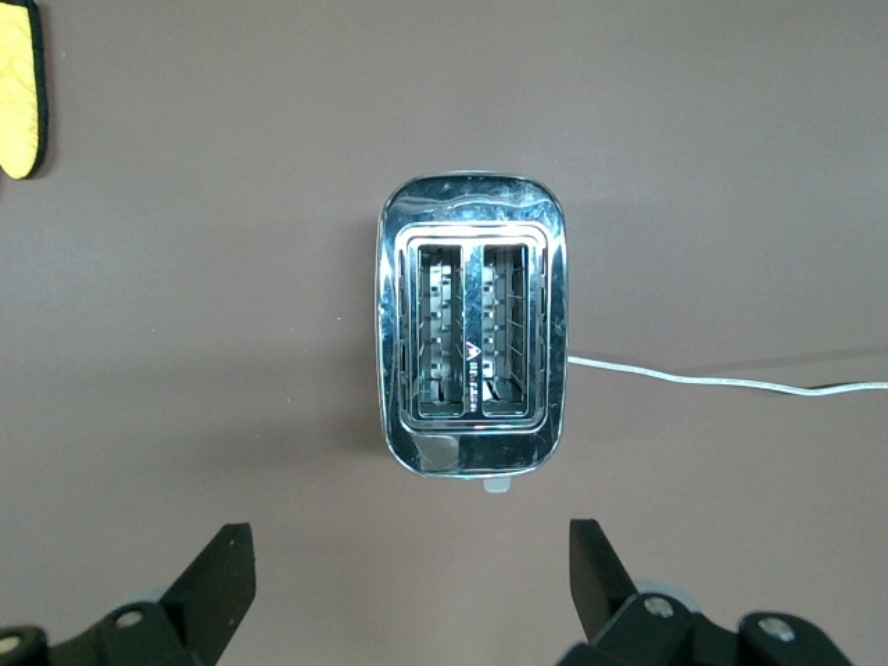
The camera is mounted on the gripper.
What is the two-direction offset between the gripper axis and the toaster at (472, 335) in cm? Right: 3.3 centimetres / up: 2.9 centimetres.
how much further does the gripper need to advance to be level with the toaster at (472, 335)
Use cm. Around 27.2 centimetres.
